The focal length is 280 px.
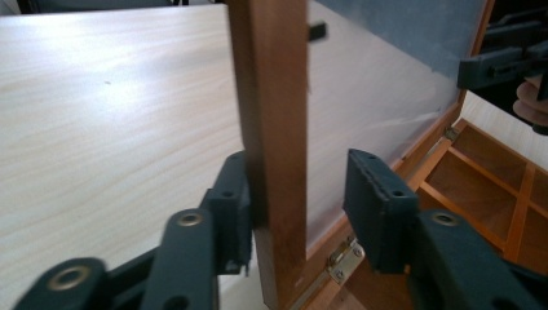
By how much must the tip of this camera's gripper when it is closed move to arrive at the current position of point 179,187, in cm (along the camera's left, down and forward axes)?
(7.5, 1.5, 7.9)

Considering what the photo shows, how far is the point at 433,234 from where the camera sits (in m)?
0.060

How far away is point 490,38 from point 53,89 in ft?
1.207

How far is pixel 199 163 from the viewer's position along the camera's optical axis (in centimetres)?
21.2

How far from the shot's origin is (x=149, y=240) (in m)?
0.163

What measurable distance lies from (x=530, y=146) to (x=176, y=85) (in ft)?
1.517

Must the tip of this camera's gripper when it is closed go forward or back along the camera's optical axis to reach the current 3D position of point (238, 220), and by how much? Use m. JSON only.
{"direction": "back", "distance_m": 0.042}

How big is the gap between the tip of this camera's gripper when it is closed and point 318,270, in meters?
0.042

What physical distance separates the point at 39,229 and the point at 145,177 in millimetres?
62

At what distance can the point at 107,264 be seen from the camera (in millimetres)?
149

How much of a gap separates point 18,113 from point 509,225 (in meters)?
0.352

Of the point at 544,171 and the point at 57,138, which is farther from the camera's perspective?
the point at 544,171

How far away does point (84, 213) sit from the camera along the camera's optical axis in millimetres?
164

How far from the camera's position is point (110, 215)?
0.167m

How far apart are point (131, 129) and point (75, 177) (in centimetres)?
5.4

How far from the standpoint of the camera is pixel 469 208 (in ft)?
0.707

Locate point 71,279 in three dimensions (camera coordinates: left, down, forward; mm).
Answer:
(38, 23, 52)

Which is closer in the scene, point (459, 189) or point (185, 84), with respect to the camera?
point (459, 189)

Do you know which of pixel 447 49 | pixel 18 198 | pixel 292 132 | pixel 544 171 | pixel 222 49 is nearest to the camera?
pixel 292 132

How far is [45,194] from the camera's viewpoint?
16.5 cm

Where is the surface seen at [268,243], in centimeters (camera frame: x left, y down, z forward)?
(0.2, 2.5, 8.0)

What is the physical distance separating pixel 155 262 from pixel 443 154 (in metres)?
0.225

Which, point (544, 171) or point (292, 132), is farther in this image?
point (544, 171)

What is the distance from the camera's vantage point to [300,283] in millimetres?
98

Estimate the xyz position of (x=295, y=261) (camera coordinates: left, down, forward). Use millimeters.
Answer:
(-7, 34, 91)

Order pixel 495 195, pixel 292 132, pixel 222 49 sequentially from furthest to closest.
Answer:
pixel 222 49 > pixel 495 195 > pixel 292 132

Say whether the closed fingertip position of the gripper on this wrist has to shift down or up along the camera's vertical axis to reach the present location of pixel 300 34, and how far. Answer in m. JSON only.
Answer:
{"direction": "up", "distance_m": 0.032}
